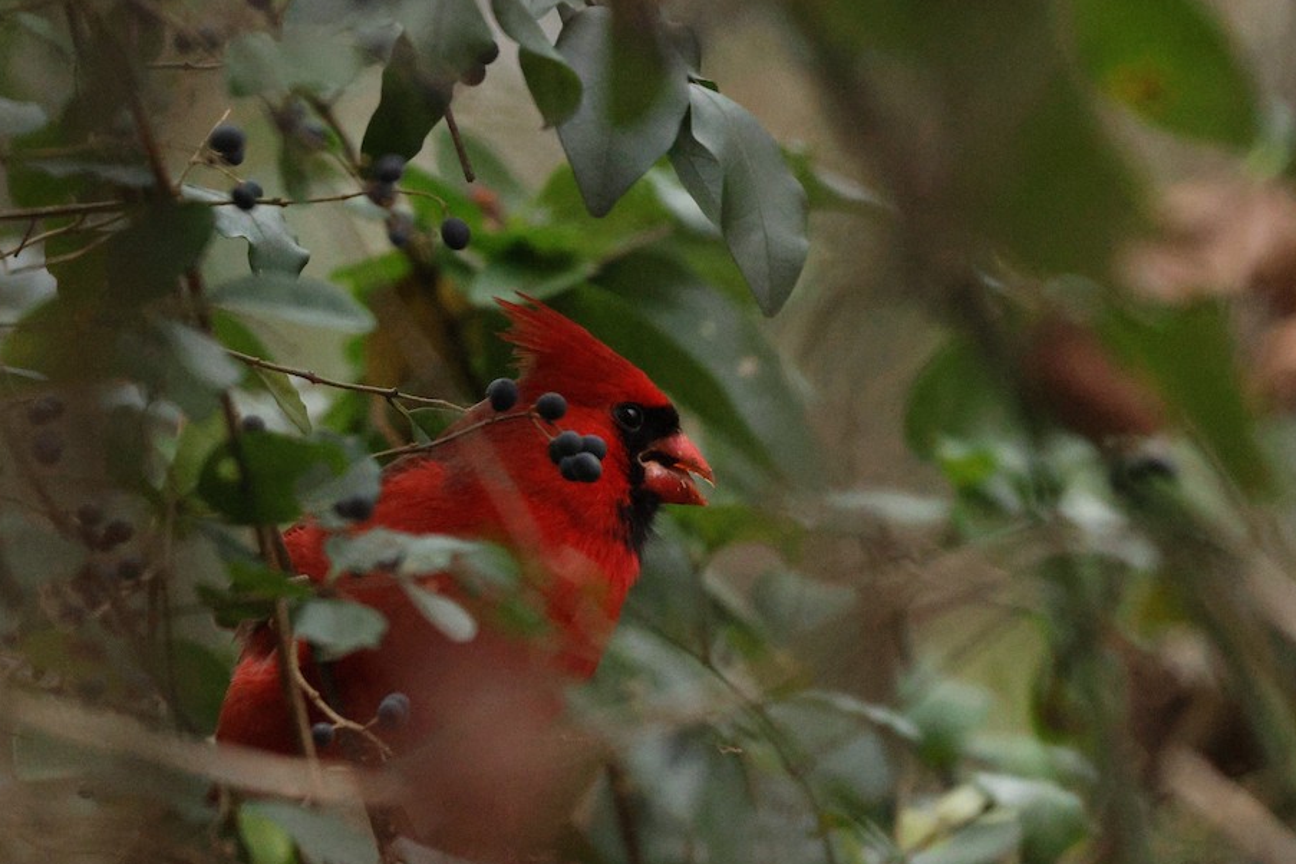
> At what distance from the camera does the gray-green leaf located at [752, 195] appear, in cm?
Approximately 55.1 centimetres
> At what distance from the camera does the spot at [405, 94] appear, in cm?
Approximately 54.6 centimetres
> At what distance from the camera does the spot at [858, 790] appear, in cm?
Approximately 73.2 centimetres
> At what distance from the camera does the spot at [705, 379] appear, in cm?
Approximately 71.7 centimetres
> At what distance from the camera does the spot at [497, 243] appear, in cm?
Approximately 73.1 centimetres
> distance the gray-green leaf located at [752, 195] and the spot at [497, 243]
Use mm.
Approximately 190 millimetres
